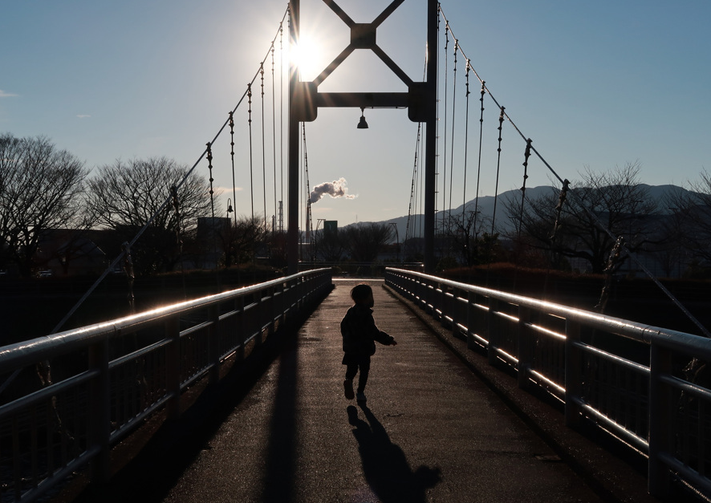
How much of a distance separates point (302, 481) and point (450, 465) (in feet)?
3.27

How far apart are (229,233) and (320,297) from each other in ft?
97.7

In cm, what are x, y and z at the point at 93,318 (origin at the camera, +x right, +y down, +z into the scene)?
(-1348, 347, 4248)

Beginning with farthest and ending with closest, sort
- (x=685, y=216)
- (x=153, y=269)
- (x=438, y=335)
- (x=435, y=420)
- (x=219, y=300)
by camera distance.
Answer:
1. (x=153, y=269)
2. (x=685, y=216)
3. (x=438, y=335)
4. (x=219, y=300)
5. (x=435, y=420)

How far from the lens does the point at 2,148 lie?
49661 millimetres

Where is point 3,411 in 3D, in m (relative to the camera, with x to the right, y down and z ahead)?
(-1.39, 0.64, 3.27)

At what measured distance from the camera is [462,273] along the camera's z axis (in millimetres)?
28999

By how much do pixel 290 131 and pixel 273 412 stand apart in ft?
53.5

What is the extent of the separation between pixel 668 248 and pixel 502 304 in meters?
40.8

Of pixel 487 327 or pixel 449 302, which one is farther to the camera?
pixel 449 302

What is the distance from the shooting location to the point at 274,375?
9235mm

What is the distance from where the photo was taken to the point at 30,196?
5005 cm

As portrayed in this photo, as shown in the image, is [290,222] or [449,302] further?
[290,222]

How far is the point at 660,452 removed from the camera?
415 cm

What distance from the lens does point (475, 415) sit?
6.91 metres

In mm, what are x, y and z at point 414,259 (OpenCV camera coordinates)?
(4246, 578, 59326)

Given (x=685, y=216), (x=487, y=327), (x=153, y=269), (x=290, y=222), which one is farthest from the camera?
(x=153, y=269)

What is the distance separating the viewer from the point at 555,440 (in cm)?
548

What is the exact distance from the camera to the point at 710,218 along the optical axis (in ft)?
129

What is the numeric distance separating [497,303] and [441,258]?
28457 millimetres

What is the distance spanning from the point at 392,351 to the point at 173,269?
53.4 metres

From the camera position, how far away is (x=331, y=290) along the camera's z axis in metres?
36.4

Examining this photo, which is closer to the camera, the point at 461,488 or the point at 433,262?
the point at 461,488
